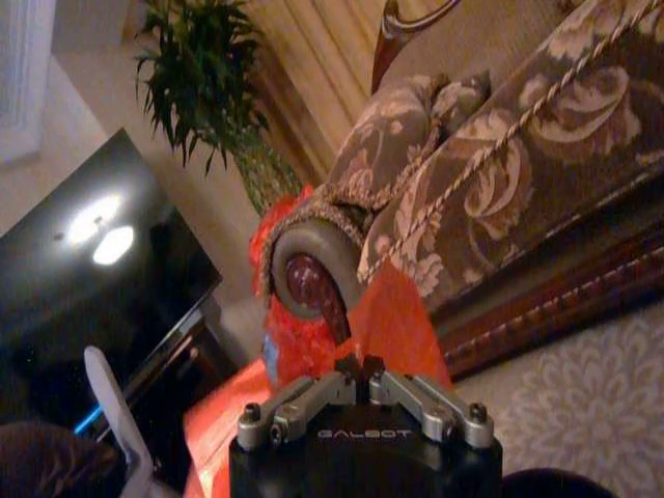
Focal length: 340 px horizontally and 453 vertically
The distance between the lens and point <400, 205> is 79.5cm.
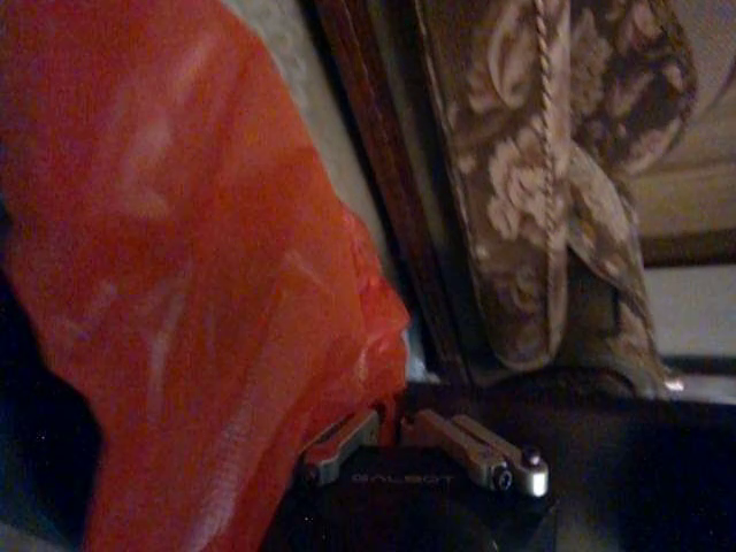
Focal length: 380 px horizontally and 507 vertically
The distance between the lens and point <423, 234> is 95.4cm.
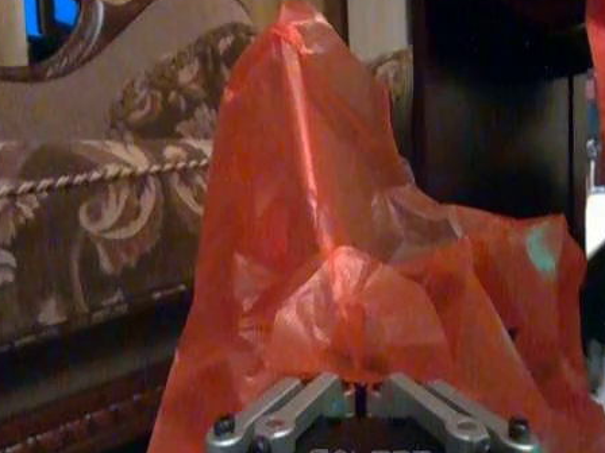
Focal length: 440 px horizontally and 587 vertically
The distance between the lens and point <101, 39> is 169.2cm.
